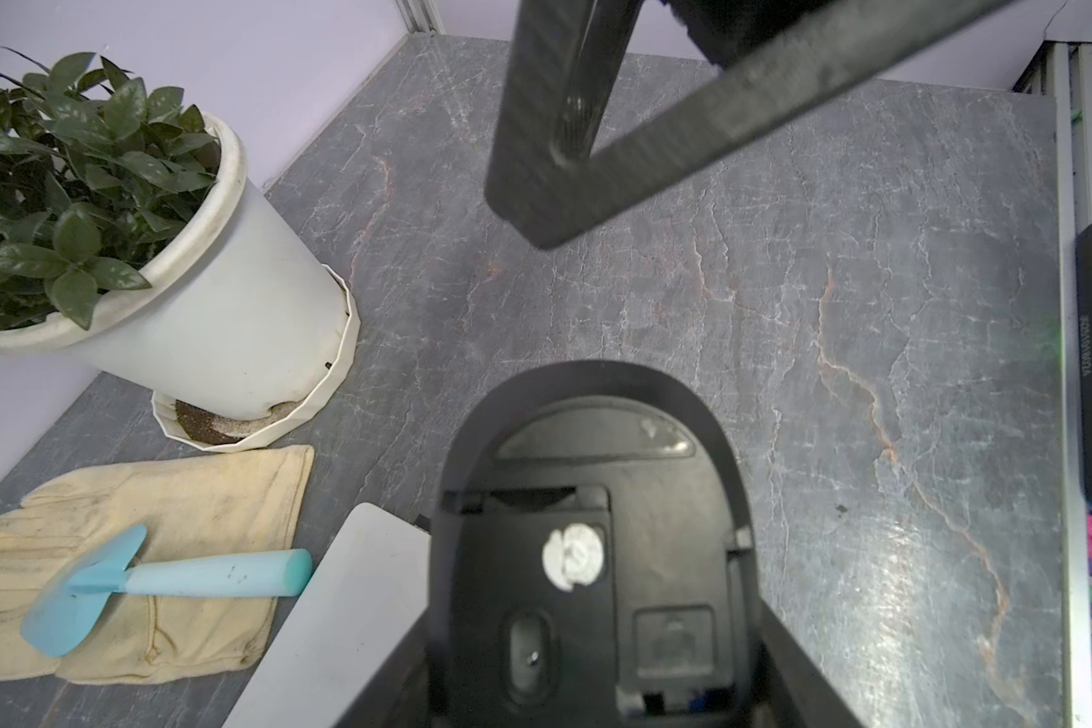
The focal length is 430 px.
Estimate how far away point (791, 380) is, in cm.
29.3
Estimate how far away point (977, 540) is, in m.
0.237
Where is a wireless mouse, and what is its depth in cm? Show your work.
Location: (591, 546)
Endpoints: (431, 563), (754, 565)
Size in the image = √((754 - 431)² + (565 - 563)²) = 323 px
Actual size ≈ 5.4 cm
Distance from the camera = focal length × actual size / size in the image = 430 × 5.4 / 323 = 7.2 cm
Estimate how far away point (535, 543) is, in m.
0.070
